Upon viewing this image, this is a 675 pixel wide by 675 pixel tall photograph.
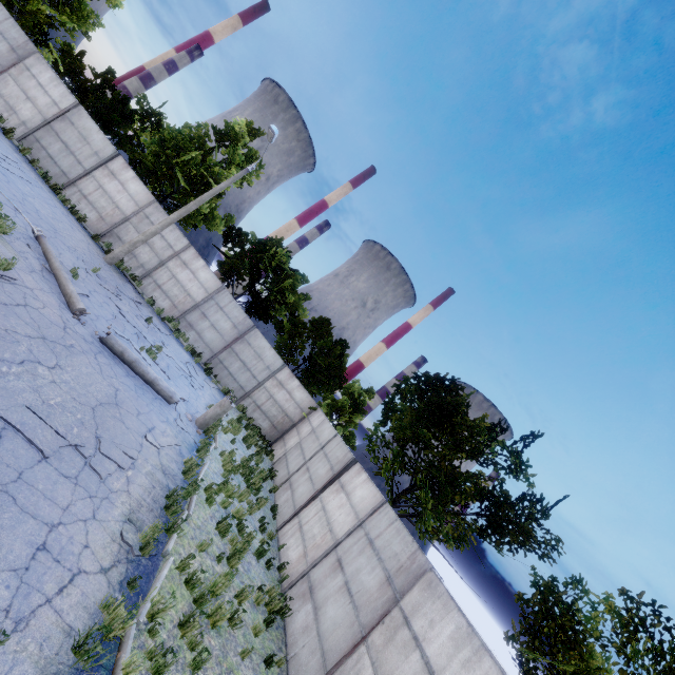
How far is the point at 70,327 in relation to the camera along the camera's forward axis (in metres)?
9.08

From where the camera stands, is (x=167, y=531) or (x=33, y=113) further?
(x=33, y=113)

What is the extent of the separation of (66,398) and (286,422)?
1439 cm

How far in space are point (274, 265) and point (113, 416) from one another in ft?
60.2

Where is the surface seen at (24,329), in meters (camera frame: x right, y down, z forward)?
(-6.76, -0.17, 7.30)

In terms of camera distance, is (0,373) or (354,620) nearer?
(0,373)

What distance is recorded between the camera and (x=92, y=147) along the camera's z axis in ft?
58.1

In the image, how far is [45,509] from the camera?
4855 millimetres

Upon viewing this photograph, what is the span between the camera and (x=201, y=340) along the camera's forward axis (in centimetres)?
1942

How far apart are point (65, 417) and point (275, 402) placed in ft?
46.4

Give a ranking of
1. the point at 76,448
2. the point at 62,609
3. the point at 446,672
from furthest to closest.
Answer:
the point at 76,448, the point at 446,672, the point at 62,609

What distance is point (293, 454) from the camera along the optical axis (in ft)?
55.5

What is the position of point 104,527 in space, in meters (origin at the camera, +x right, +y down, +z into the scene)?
(-3.82, 3.13, 5.55)

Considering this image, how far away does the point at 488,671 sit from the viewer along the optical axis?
4844 millimetres

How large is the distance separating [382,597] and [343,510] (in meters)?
3.45

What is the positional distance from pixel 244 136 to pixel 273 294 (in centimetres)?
1021

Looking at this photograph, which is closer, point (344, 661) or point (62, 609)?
point (62, 609)

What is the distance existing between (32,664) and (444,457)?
11.7 m

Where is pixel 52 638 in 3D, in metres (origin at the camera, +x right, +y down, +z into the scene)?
(-3.25, 3.43, 3.84)

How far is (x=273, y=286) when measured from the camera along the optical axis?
24.9 meters

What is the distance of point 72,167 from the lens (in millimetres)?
17594

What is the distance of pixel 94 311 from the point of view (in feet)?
36.8

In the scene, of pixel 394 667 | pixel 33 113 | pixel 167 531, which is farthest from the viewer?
pixel 33 113
